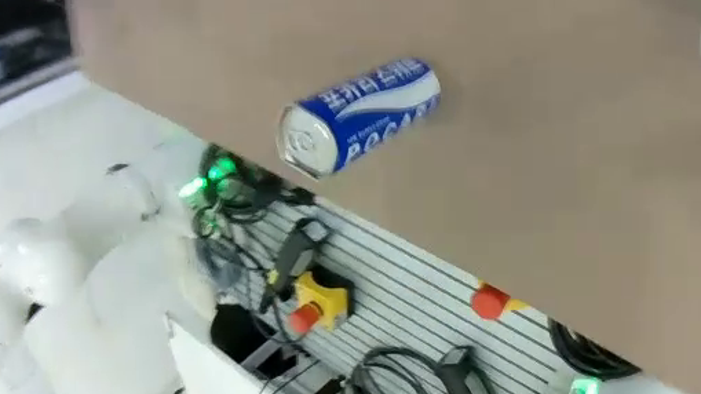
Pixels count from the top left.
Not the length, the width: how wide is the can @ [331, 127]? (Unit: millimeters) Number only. 47
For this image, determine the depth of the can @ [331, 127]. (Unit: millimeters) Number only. 282
